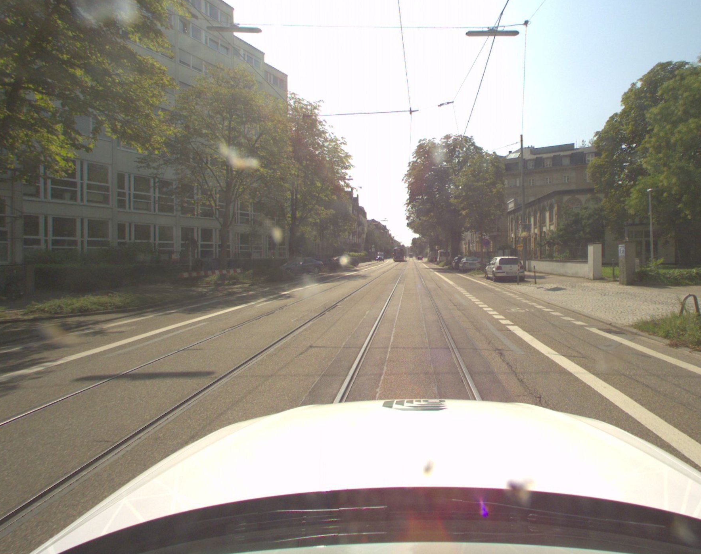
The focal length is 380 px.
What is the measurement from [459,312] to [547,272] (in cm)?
1892

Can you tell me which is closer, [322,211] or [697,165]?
[697,165]

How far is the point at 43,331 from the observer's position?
9.33 meters

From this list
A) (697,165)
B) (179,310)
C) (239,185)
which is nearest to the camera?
(179,310)

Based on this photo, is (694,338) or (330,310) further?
(330,310)

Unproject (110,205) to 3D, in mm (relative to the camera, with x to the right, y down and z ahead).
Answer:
(-16095, -4982, 29136)

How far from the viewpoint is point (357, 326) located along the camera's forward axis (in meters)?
8.12

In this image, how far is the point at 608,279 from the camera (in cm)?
1696

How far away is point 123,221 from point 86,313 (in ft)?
74.6

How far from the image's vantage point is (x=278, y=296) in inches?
613

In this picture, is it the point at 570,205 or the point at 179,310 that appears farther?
the point at 570,205

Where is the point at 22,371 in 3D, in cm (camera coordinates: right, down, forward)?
(-441, 126, 615)

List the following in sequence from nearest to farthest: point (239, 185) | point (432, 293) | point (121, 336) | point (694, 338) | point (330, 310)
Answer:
point (694, 338) → point (121, 336) → point (330, 310) → point (432, 293) → point (239, 185)

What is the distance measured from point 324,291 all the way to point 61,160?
993cm

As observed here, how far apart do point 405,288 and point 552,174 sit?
2249 inches

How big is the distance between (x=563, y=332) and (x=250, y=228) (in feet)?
138

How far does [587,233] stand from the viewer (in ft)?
97.7

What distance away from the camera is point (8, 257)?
63.5ft

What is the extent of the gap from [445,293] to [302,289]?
678cm

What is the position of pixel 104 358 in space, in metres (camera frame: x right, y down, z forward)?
(-3.70, 1.22, 6.69)

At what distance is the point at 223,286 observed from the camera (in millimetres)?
22961

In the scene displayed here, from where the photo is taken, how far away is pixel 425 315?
370 inches

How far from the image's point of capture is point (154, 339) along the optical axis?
7923mm
